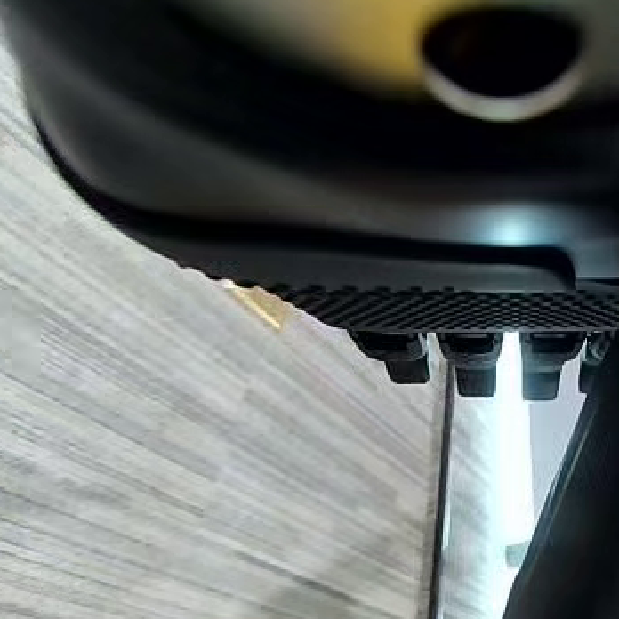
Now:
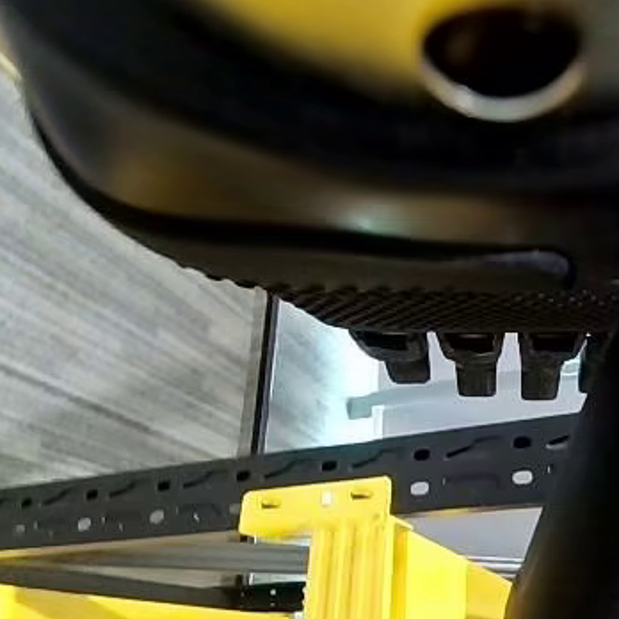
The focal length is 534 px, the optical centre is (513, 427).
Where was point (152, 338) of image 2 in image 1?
[353, 514]
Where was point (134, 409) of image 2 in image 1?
[338, 581]
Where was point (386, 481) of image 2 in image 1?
out of view
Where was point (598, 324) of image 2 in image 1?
on the gripper
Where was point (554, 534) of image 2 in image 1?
on the gripper
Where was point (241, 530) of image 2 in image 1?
out of view
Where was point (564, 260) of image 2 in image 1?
on the gripper
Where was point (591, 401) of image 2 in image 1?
on the gripper
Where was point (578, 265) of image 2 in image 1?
on the gripper
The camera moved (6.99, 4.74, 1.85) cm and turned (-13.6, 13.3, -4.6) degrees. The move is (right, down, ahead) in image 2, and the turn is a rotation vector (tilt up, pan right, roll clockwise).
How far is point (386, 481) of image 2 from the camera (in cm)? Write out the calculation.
In image 1: out of view, so can't triangulate
Depth by eye ≈ 32.8 cm
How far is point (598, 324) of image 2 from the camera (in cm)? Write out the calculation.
In image 1: it moves with the camera, so can't triangulate
Depth by eye ≈ 8.7 cm
